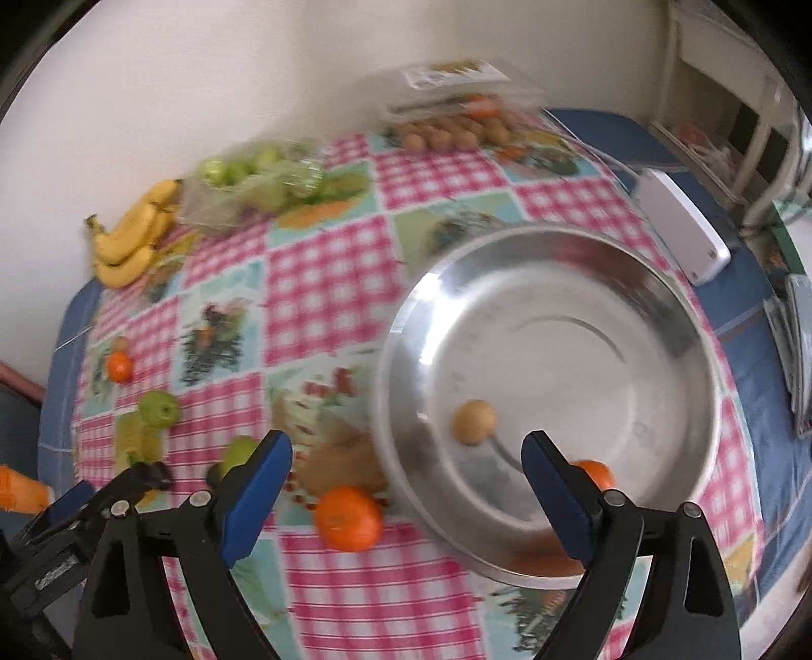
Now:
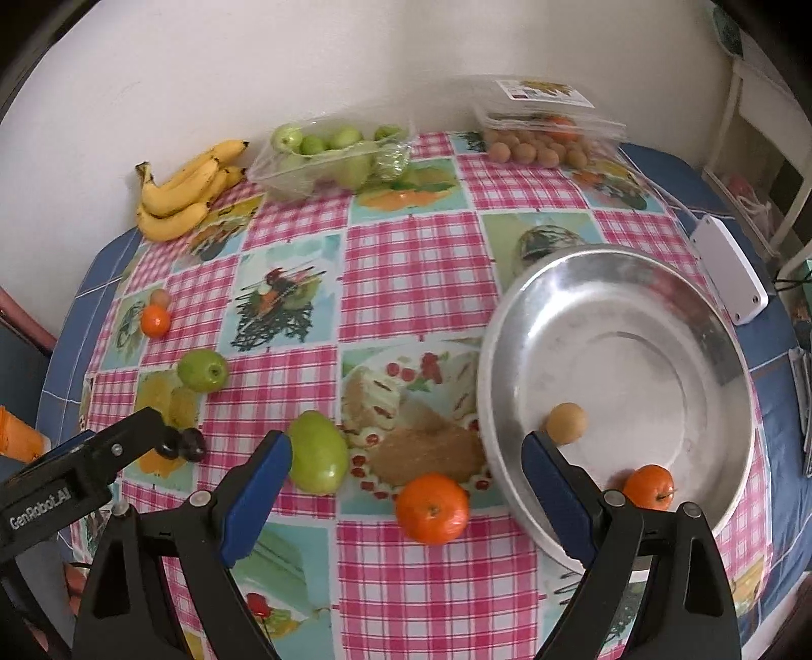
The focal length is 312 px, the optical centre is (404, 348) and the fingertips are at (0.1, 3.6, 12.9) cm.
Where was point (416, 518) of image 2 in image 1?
[326, 528]
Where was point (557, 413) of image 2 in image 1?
[462, 413]
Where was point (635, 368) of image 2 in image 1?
[566, 352]
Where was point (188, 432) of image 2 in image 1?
[155, 465]
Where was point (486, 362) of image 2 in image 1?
[378, 373]
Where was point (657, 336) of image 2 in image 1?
[592, 313]
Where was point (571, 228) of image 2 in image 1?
[488, 211]
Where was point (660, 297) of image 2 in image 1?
[592, 270]
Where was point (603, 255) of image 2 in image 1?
[517, 236]
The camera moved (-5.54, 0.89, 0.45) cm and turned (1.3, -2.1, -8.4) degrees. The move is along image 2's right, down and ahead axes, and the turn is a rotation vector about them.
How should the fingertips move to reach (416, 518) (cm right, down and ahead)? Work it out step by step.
Match in image 1: (326, 528)
Lens distortion: too large to triangulate
Depth by eye ≈ 13.8 cm
Right of the camera ≈ 0.6 cm
Down from the camera ≈ 8.4 cm
From the fingertips = (right, down, depth) − fingertips = (0.6, 8.4, 13.8) − (0.1, 3.6, 12.9) = (0.5, 4.8, 0.9) cm
Between the fingers? no
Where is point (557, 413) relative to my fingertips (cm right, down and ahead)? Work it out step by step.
Match in image 1: (462, 413)
Lens distortion: too large to triangulate
Depth by eye ≈ 16.6 cm
Right of the camera ≈ 9.1 cm
Down from the camera ≈ 3.8 cm
From the fingertips = (right, down, depth) − fingertips = (9.1, 3.8, 16.6) − (0.1, 3.6, 12.9) = (9.0, 0.2, 3.7) cm
Between the fingers? no
